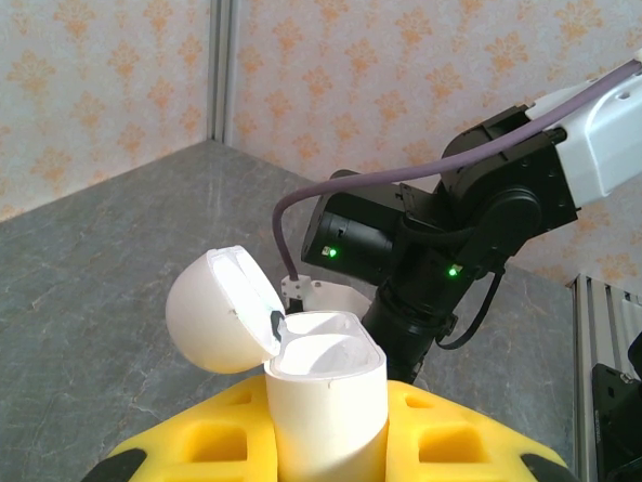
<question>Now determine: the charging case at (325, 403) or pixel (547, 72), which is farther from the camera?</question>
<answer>Pixel (547, 72).</answer>
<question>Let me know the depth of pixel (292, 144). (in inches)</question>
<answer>The depth is 32.9 inches.</answer>
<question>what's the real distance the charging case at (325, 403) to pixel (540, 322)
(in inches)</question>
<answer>Roughly 23.4 inches.</answer>
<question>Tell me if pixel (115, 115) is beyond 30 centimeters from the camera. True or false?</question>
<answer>true</answer>
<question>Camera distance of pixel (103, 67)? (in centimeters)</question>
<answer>61.5 centimeters or so.</answer>
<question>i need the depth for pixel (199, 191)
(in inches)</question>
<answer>It's about 26.9 inches away.</answer>
